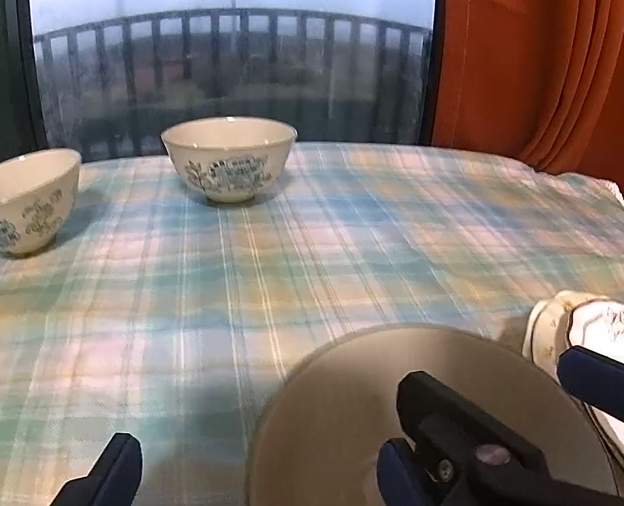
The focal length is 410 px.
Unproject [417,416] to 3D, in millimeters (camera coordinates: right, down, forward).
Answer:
(30, 43, 102)

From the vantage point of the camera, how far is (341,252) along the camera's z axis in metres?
0.326

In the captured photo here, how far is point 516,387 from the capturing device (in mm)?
132

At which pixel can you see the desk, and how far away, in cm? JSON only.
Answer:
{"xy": [185, 294], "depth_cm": 26.0}

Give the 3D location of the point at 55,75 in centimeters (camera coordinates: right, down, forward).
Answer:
(-41.4, -33.0, 55.0)

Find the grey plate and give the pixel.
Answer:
(337,452)

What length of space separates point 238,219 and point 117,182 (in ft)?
0.555

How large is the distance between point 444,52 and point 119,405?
61.8 cm

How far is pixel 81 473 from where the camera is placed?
14.2 centimetres

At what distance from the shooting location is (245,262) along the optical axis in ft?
0.985

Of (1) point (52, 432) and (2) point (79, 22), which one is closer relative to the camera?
(1) point (52, 432)

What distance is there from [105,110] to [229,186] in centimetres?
43.2

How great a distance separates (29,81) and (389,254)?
2.081 feet

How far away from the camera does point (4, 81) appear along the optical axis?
466mm

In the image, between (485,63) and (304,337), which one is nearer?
(304,337)

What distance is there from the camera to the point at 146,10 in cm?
54.0

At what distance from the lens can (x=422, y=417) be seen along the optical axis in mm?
100

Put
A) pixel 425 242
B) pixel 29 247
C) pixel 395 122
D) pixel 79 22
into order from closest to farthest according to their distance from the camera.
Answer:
pixel 29 247
pixel 425 242
pixel 79 22
pixel 395 122

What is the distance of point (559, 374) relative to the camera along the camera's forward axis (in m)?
0.132
